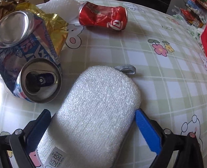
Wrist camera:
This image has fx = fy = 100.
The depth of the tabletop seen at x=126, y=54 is 17.3cm.
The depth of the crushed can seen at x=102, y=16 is 17.8cm.
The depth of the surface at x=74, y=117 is 10.0cm.
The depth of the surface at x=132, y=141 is 11.0cm.
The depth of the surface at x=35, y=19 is 8.6cm.
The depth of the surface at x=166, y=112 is 13.1cm.
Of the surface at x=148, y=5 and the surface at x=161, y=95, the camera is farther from the surface at x=148, y=5.
